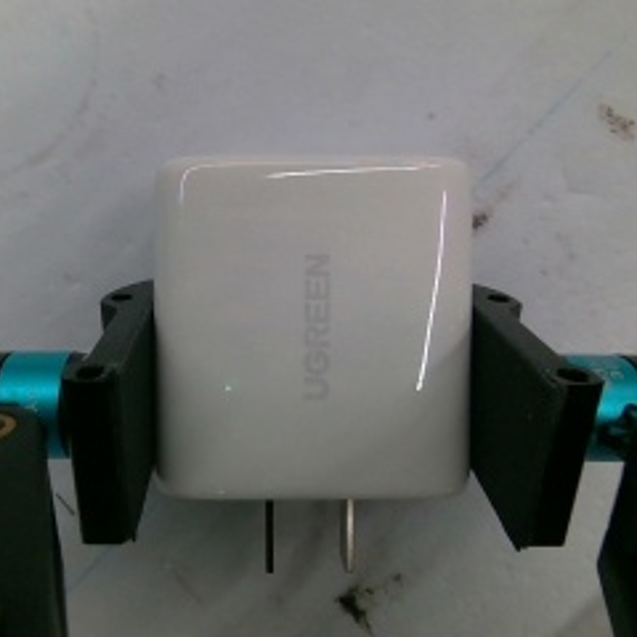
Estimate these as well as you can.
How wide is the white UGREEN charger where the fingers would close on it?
roughly 4.0 centimetres
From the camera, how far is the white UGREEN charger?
7.2 centimetres or so.
